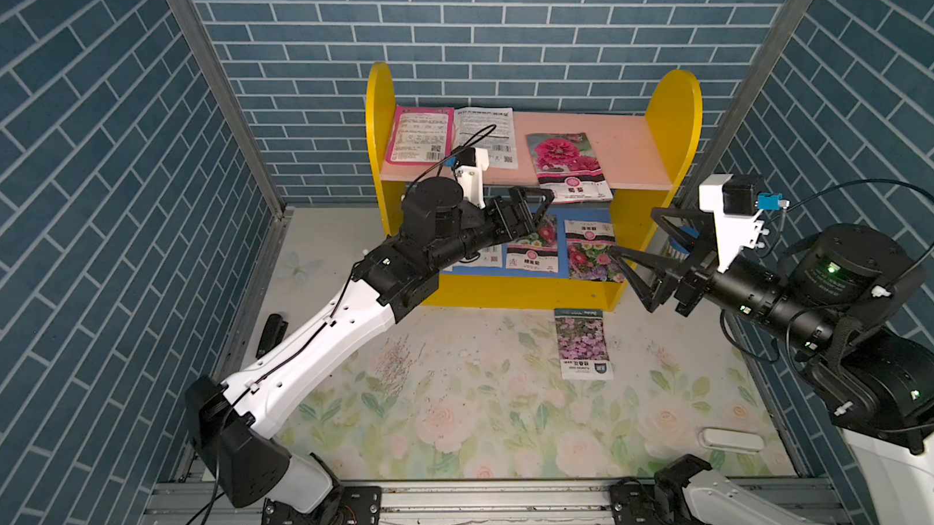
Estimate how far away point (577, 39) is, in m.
0.905
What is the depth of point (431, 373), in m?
0.918
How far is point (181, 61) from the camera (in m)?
0.859
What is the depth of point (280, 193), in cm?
124.1
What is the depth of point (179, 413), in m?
0.850
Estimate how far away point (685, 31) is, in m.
0.896
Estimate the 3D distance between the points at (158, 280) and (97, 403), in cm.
21.8
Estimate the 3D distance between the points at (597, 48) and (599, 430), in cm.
79.6
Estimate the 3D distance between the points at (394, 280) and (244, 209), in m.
0.800
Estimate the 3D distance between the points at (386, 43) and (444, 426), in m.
0.803
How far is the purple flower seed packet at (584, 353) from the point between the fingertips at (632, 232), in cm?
50.6
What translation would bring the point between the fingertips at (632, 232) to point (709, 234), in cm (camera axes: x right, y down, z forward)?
8.4, 0.4, -1.5
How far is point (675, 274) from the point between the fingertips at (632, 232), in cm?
10.6
